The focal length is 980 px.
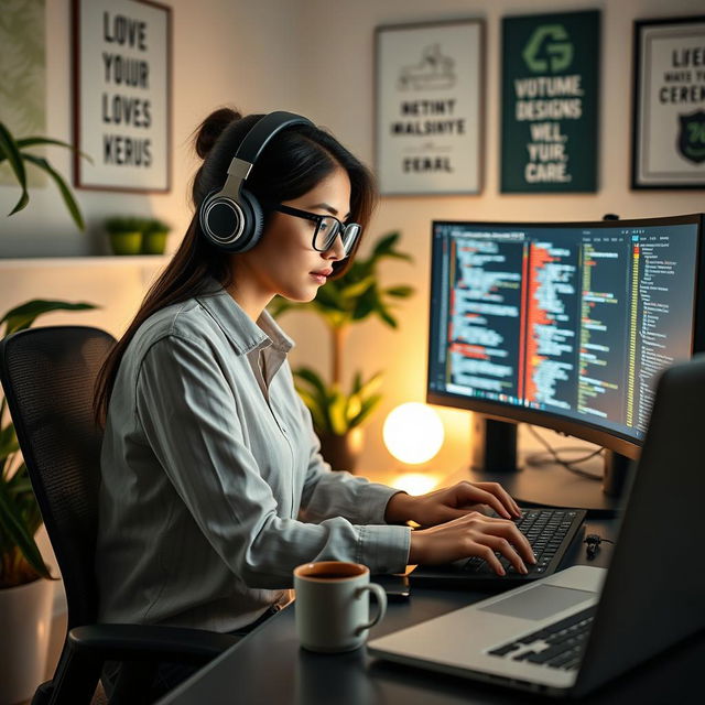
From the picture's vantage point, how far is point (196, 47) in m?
3.41

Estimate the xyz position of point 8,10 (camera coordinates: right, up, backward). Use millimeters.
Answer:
(-912, 906, -2604)

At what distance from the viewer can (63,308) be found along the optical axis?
2219 millimetres

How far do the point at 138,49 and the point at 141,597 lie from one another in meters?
2.23

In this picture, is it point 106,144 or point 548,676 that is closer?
point 548,676

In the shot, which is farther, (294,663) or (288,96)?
(288,96)

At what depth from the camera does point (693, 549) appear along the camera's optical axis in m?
0.80

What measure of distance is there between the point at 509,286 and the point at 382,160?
2113 mm

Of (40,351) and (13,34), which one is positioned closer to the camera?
(40,351)

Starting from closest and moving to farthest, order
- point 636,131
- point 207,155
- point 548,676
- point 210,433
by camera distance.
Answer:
point 548,676 < point 210,433 < point 207,155 < point 636,131

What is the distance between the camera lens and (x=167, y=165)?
327 centimetres

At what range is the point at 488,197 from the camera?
3787mm

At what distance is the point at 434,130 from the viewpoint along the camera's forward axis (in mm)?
3828

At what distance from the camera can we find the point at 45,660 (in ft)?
8.25

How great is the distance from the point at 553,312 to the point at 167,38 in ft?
6.41

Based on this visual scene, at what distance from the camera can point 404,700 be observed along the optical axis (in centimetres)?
84

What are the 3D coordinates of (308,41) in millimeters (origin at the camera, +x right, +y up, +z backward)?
(-177, 1267, -4004)

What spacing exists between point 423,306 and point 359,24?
1.16 meters

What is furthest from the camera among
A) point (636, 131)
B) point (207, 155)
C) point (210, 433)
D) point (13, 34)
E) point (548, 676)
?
point (636, 131)

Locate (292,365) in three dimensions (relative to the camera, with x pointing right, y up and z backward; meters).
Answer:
(-0.26, -0.05, -4.18)

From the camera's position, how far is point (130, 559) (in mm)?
1297

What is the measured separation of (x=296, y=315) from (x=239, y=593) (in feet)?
9.46

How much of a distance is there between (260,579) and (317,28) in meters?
3.22
